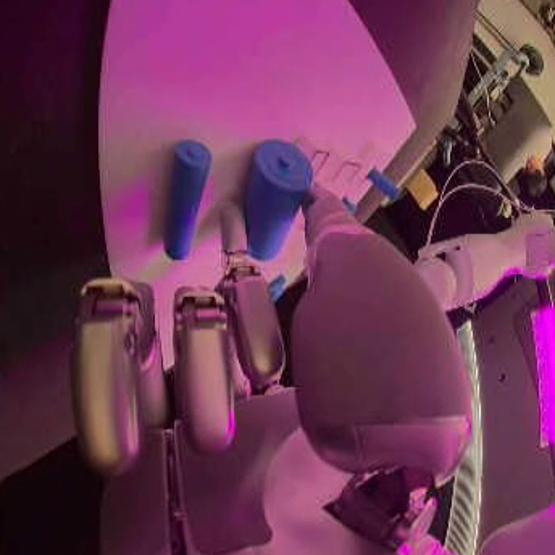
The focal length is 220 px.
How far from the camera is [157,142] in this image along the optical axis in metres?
0.07

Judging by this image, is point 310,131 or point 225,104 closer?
point 225,104

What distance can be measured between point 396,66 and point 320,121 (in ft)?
0.27

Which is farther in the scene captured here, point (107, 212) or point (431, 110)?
point (431, 110)

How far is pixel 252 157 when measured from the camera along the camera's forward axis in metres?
0.11

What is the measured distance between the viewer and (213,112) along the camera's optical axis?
0.07 metres

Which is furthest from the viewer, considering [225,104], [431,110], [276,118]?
[431,110]

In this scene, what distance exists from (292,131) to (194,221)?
0.07 metres

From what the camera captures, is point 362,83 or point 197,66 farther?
point 362,83

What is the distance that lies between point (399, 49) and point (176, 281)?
0.22 meters

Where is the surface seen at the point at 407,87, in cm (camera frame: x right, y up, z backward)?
(12.9, 15.1, -16.0)

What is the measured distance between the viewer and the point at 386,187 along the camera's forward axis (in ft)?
0.80

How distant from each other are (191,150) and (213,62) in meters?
0.03

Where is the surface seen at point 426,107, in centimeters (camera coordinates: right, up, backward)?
(22.7, 20.7, -24.3)

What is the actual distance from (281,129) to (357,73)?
6.0 cm

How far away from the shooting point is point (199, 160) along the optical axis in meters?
0.07

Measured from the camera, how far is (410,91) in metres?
0.17

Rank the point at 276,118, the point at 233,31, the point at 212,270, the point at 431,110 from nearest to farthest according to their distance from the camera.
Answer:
the point at 233,31, the point at 276,118, the point at 212,270, the point at 431,110

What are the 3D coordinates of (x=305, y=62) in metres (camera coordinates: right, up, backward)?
(0.013, 0.080, -0.081)

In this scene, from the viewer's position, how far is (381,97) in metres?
0.14

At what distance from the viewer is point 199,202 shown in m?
0.09

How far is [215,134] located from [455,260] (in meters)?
0.44

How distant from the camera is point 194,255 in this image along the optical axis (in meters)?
0.14
